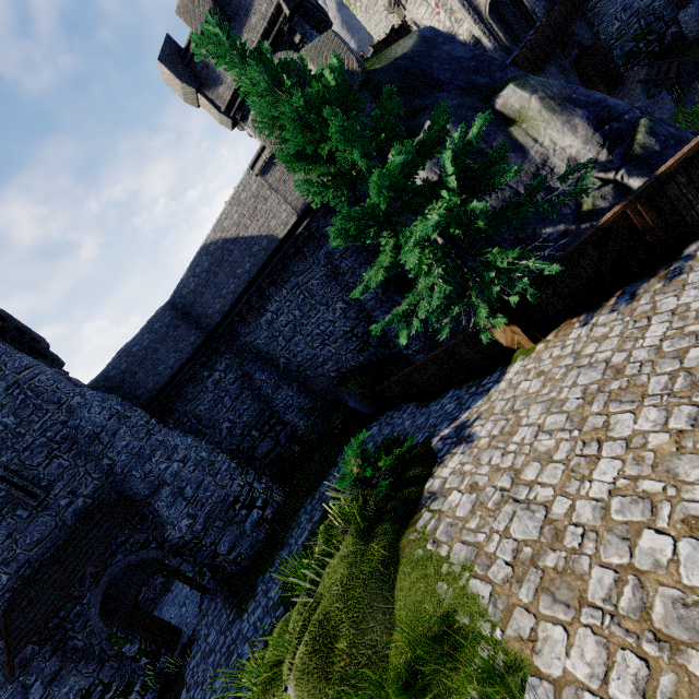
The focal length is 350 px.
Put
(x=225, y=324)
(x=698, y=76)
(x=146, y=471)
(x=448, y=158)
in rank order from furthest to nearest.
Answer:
(x=698, y=76) > (x=225, y=324) > (x=146, y=471) > (x=448, y=158)

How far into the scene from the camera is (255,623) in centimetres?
1175

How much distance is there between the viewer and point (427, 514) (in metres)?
5.90

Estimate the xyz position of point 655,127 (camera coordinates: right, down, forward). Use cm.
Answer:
(928, -673, 1059)

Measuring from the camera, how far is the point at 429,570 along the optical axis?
4.95m

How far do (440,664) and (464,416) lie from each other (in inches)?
193

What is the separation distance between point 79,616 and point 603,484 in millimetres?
18648

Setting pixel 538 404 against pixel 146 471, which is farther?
pixel 146 471

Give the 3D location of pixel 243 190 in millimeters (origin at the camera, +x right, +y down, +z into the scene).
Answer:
(-4211, -6284, 13820)

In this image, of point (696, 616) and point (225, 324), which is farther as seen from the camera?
point (225, 324)

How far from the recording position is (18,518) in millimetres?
13312

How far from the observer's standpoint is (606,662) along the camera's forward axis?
2984 mm

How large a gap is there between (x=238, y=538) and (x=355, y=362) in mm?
9725

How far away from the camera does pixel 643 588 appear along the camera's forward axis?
3.16 meters

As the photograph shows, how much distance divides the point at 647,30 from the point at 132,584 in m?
37.6

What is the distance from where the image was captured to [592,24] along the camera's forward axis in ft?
63.2

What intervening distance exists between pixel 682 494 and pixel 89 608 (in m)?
19.1

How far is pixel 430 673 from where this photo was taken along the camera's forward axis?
3.82 meters

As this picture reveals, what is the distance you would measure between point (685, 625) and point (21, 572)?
19.2 metres

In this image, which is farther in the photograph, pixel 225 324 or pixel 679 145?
pixel 225 324

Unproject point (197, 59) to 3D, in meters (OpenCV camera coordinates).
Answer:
(-3.51, -6.69, 8.06)

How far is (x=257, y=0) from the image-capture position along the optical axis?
13.8 meters

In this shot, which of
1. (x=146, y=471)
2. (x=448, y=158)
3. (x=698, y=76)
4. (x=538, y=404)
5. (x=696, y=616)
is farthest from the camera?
(x=698, y=76)
